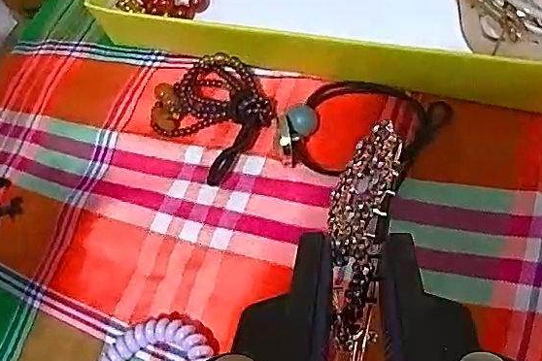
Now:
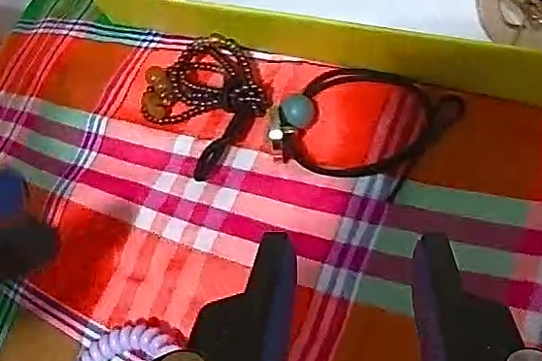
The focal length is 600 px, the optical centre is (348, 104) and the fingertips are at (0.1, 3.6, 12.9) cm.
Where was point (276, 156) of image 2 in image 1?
[285, 161]
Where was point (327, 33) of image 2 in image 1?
[323, 49]
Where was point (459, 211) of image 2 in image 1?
[452, 202]
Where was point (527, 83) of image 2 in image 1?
[506, 89]
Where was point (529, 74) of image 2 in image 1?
[508, 81]
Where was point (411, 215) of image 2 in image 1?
[409, 208]
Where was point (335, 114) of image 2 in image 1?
[336, 121]
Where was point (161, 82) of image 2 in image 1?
[170, 97]
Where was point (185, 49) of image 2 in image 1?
[190, 68]
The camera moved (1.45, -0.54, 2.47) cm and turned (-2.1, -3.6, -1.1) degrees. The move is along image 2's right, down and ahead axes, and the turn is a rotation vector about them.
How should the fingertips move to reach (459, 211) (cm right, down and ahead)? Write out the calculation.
Same point in image 1: (452, 202)
Lens distortion: small
Corrected for the turn = (452, 202) rotated by (2.1, 3.6, 1.1) degrees = (489, 183)
Shift in x = 489 - 459 = 30 px
Pixels from centre = 489 - 348 = 141 px
Depth = (focal length × move right - pixels from centre × move ahead) / shift = (600 × 1.45 - 141 × 2.47) / 30 = (870 - 348.27) / 30 = 521.73 / 30 = 17.4 cm
Right of the camera = (x - centre x) × depth / focal length = (459 - 348) × 17.4 / 600 = 3.2 cm
Down from the camera = (y - centre y) × depth / focal length = (211 - 104) × 17.4 / 600 = 3.1 cm
Offset = (right, down, depth) - fingertips = (3.2, 3.1, 17.4) - (0.1, 3.6, 12.9) = (3.1, -0.5, 4.5) cm
Between the fingers? no
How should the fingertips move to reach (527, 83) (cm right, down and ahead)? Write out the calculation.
Same point in image 1: (506, 89)
Lens distortion: too large to triangulate
Depth by eye ≈ 18.1 cm
Right of the camera ≈ 5.6 cm
Down from the camera ≈ -0.6 cm
Offset = (right, down, depth) - fingertips = (5.6, -0.6, 18.1) - (0.1, 3.6, 12.9) = (5.5, -4.2, 5.2) cm
Between the fingers? no
